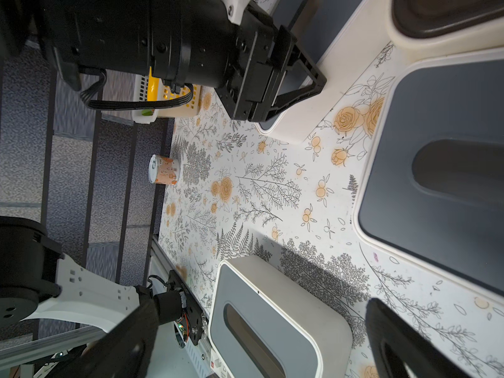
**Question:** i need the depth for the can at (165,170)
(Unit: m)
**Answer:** 0.574 meters.

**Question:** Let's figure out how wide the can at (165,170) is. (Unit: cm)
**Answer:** 8.7 centimeters.

